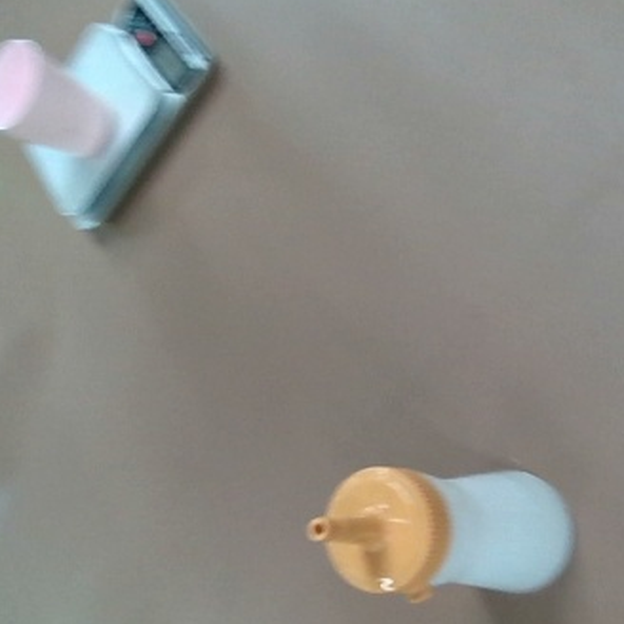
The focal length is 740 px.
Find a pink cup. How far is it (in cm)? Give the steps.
Position in the image: (27, 96)
Edges: (32, 144), (57, 64)
Size in pixels = sqrt((57 - 32)**2 + (144 - 64)**2) = 84 px
True size ~ 6.8 cm
Depth = focal length * true size / size in pixels = 740 * 6.8 / 84 = 59.9 cm
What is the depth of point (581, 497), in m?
0.420
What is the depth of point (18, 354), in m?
0.759
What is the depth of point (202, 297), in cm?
61.6
